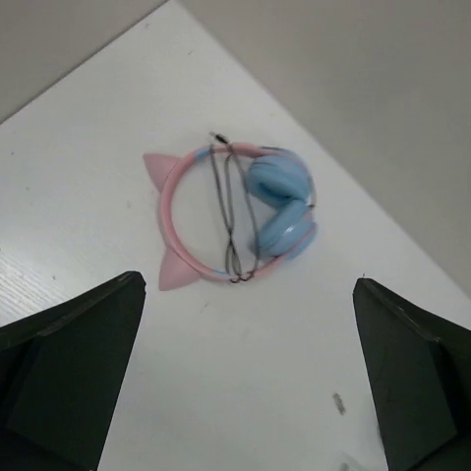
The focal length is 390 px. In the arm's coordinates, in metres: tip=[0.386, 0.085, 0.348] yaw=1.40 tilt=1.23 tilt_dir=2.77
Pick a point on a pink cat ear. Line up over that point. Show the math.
Pink cat ear: at (160, 164)
Spot straight below the gripper: (111, 329)
Error right in the picture ~ 0.033 m
Error up in the picture ~ 0.202 m
Picture right, in the arm's axes = (cos(yaw), sin(yaw)) = (cos(1.40), sin(1.40)) = (0.170, 0.985)
Picture up, in the arm's axes = (-sin(yaw), cos(yaw)) = (-0.985, 0.170)
Move = error right * picture right + error up * picture up = 0.033 * (0.170, 0.985) + 0.202 * (-0.985, 0.170) = (-0.193, 0.067) m
Target = tip + move = (0.386, 0.085) + (-0.193, 0.067) = (0.193, 0.152) m
Distance to move = sqrt((-0.193)**2 + 0.067**2) = 0.204 m
Lined up before moving (within 0.02 m)? 0.204 >= 0.02, so no
